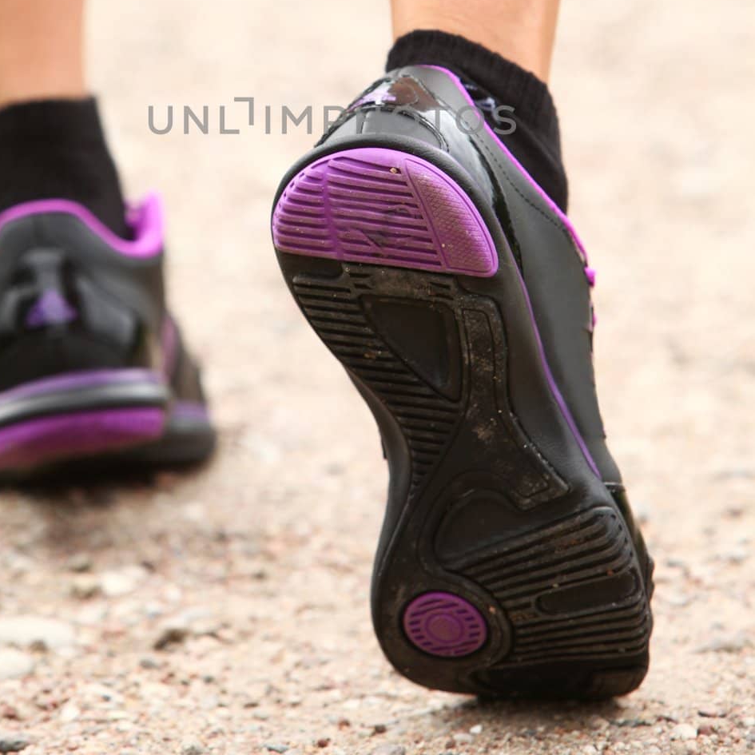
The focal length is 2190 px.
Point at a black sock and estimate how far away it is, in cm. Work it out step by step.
Pixel: (505, 93)
Endpoints: (407, 32), (567, 181)
Apparent size = sqrt((567 - 407)^2 + (181 - 32)^2) = 219 px
Real size ≈ 7.7 cm
Distance = focal length * real size / apparent size = 2190 * 7.7 / 219 = 77.0 cm
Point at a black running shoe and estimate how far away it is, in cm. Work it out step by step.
Pixel: (473, 400)
Endpoints: (381, 83), (554, 697)
Apparent size = sqrt((554 - 381)^2 + (697 - 83)^2) = 638 px
Real size ≈ 21.7 cm
Distance = focal length * real size / apparent size = 2190 * 21.7 / 638 = 74.5 cm
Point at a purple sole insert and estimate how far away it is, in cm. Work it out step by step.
Pixel: (383, 213)
Endpoints: (281, 196), (488, 234)
Apparent size = sqrt((488 - 281)^2 + (234 - 196)^2) = 210 px
Real size ≈ 6.9 cm
Distance = focal length * real size / apparent size = 2190 * 6.9 / 210 = 72.0 cm
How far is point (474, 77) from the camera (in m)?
0.76
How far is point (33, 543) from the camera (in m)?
1.03
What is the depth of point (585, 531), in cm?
74.8
